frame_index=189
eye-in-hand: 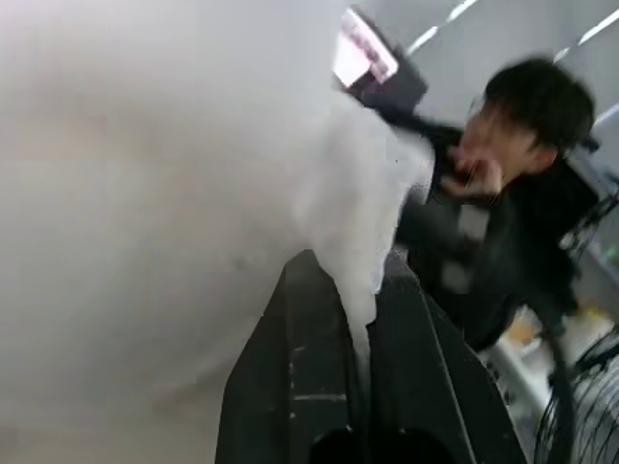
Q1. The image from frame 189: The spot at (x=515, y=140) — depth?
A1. 92.9cm

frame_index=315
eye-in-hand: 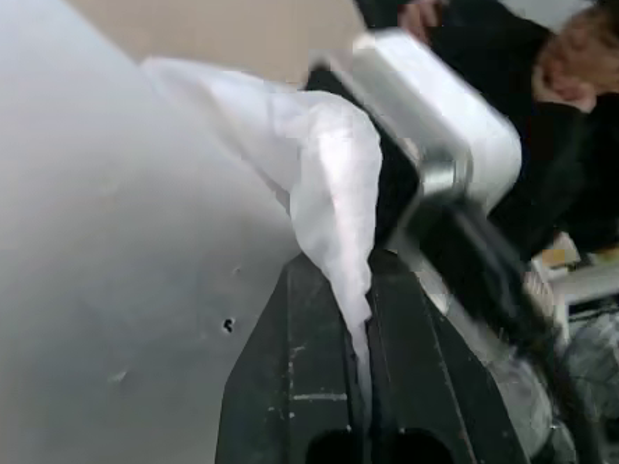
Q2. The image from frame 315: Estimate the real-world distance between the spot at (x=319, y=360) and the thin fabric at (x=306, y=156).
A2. 3.7cm

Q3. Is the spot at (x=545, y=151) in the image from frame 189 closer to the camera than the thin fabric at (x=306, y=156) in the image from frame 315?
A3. No

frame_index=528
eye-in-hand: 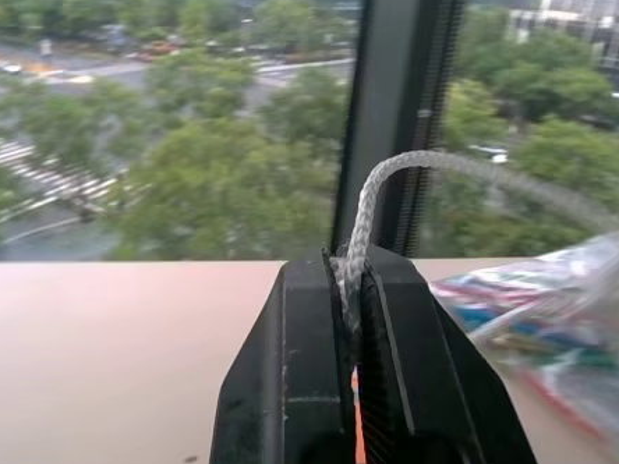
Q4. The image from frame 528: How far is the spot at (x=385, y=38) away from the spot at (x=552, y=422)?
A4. 58.1cm

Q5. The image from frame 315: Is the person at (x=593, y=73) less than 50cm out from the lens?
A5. No

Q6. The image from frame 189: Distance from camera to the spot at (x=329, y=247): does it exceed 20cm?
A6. No

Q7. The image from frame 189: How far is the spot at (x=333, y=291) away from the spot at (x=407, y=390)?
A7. 1.6cm

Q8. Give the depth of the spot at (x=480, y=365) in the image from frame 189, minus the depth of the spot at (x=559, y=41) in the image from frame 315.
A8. -87.3cm

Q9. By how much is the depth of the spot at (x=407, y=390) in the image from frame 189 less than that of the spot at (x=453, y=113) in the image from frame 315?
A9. 6.0cm

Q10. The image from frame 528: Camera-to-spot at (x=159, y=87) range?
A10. 97.1cm

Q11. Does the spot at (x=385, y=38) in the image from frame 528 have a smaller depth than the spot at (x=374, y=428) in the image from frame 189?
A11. No

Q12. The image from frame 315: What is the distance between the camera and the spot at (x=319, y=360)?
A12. 6.5cm

